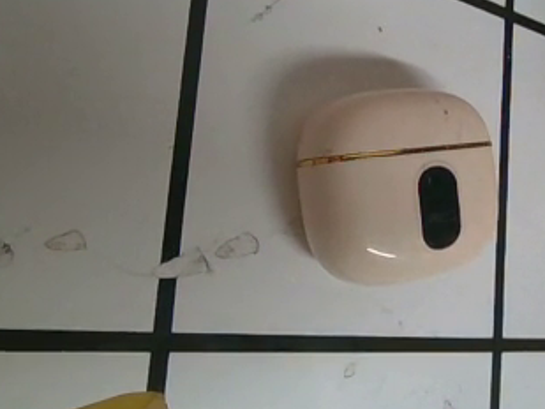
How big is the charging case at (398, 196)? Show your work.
Actual size ≈ 4.4 cm
Opposite edges: (385, 91), (410, 281)
Apparent size = √((410 - 385)² + (281 - 91)²) = 192 px
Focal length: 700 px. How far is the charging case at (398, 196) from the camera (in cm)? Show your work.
Distance from the camera = focal length × actual size / apparent size = 700 × 4.4 / 192 = 16.0 cm
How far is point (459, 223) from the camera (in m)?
0.164
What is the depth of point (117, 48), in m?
0.142
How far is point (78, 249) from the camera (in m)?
0.134
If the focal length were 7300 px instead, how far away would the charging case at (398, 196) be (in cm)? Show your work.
Distance from the camera = focal length × actual size / apparent size = 7300 × 4.4 / 192 = 167.3 cm
